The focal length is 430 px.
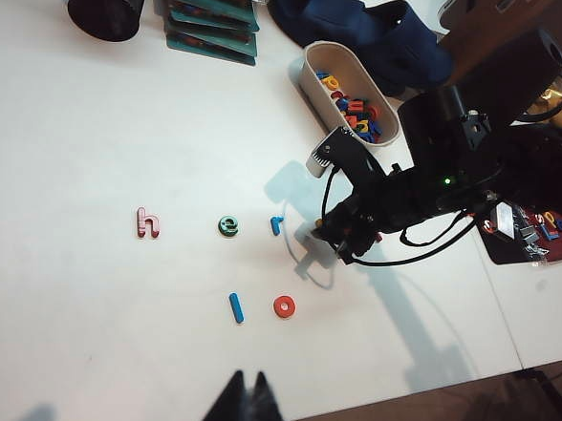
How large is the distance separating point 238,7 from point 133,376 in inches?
19.74

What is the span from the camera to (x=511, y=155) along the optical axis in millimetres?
342

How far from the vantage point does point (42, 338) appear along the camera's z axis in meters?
0.375

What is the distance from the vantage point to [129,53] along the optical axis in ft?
1.818

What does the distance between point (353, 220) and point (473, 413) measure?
4.355ft

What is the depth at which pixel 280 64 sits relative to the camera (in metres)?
0.677

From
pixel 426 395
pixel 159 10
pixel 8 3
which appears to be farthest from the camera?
pixel 426 395

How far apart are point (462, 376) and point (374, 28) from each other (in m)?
0.535

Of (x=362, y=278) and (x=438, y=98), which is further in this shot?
(x=362, y=278)

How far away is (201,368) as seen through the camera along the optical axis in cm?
41.9

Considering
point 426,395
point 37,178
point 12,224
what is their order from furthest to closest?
point 426,395
point 37,178
point 12,224

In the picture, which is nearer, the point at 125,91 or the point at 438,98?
the point at 438,98

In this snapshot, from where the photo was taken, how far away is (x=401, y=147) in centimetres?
72.0

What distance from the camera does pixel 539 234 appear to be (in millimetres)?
774

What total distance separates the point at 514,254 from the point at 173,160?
1.887 ft

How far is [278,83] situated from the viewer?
65.4 cm

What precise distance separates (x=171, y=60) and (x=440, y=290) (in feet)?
1.588

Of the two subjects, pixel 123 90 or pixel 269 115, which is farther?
pixel 269 115

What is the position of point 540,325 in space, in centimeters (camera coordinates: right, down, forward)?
(40.7, 18.0, 67.4)

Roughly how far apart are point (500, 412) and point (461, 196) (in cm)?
146.8

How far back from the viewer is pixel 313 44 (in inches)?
25.51

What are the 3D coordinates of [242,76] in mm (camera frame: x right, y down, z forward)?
(-55, -192, 626)

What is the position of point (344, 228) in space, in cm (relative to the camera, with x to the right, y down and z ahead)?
(6.8, 1.9, 46.1)
